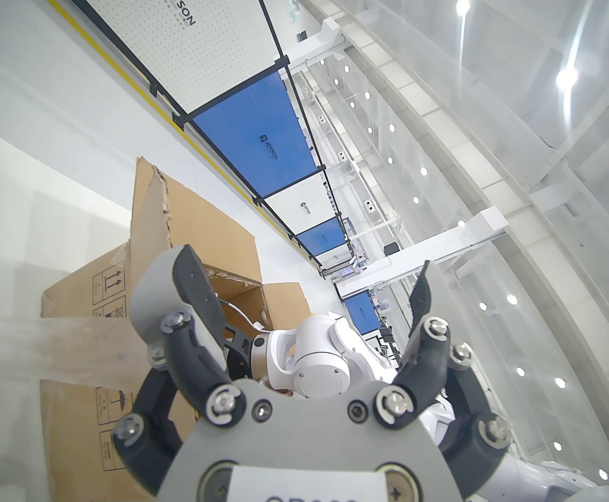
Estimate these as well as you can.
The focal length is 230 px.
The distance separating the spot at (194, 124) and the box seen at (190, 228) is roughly two hundred thirty-eight centimetres.
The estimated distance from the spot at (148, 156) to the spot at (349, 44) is seven hundred sixteen centimetres.
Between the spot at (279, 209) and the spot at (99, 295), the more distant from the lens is the spot at (279, 209).
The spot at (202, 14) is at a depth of one hundred forty-nine centimetres.
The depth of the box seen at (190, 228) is thirty-three centimetres.
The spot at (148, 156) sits one hundred fifty-two centimetres from the camera.
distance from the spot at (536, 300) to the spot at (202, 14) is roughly six hundred seventy-eight centimetres
